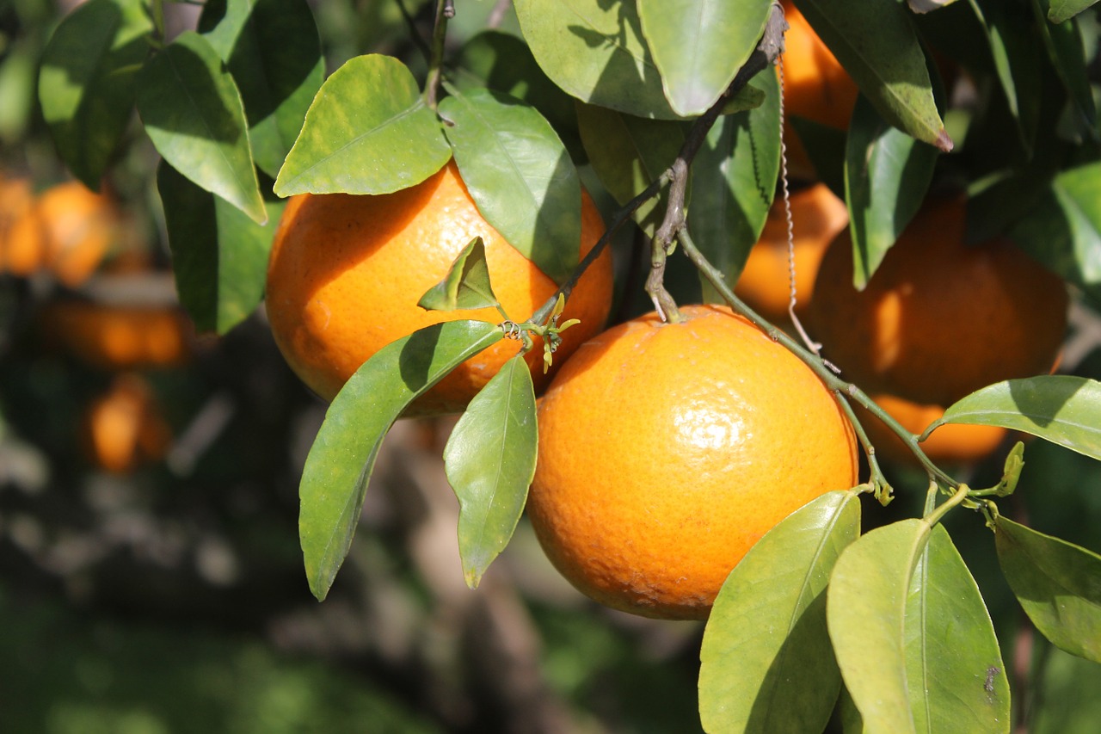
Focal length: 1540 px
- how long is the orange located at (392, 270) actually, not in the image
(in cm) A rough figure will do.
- I make the orange located at (392, 270) about 8 centimetres.
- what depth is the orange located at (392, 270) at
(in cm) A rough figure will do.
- 34 centimetres from the camera.
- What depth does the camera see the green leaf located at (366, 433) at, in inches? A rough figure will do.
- Somewhere near 12 inches.
